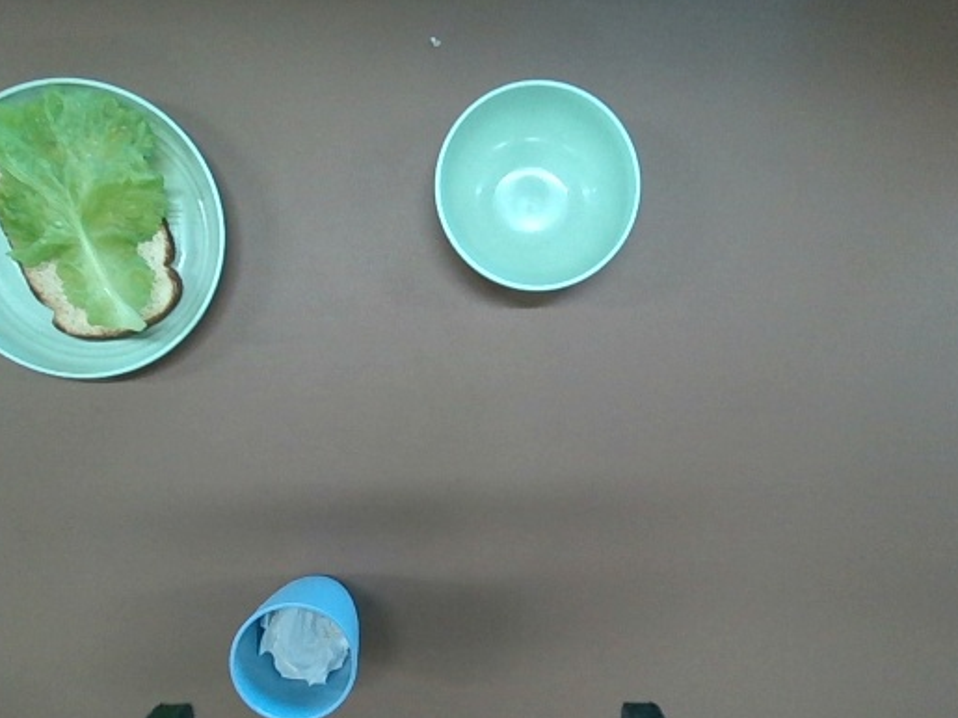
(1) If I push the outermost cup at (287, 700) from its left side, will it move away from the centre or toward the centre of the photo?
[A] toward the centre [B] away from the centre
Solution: [A]
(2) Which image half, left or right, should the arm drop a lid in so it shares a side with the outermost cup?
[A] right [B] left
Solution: [B]
